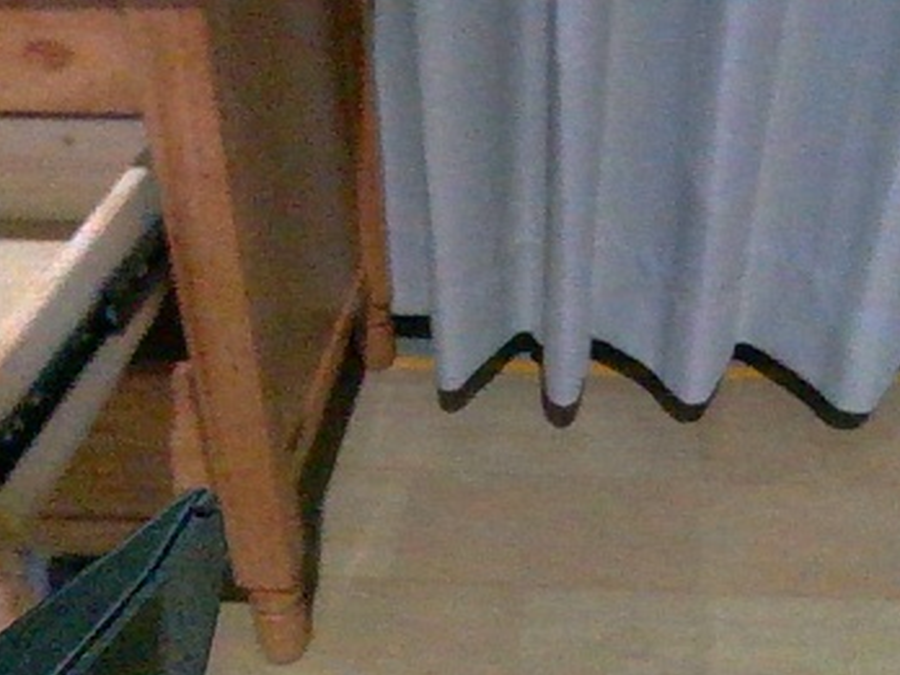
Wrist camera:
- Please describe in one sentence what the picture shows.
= The picture shows a piece of wooden furniture with a drawer pulled out, standing on a light wood-look floor beside a pale bluish-grey curtain, with part of a dark green object in the lower left corner.
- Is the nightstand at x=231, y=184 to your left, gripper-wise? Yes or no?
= yes
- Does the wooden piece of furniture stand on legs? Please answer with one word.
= Yes
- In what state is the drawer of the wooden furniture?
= The drawer is open.
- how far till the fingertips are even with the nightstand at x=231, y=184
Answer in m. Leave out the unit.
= 0.382
